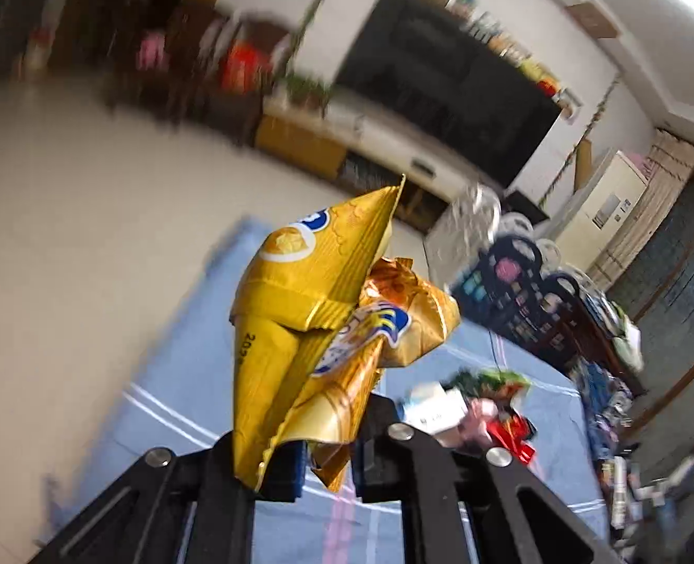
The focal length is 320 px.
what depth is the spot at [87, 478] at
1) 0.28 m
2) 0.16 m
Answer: 2
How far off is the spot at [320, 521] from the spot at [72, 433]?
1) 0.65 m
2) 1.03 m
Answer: 1
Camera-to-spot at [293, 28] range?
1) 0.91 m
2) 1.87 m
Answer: 2
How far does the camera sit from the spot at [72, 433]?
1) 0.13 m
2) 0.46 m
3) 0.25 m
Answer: 2
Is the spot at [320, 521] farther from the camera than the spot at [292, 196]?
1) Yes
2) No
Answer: 2
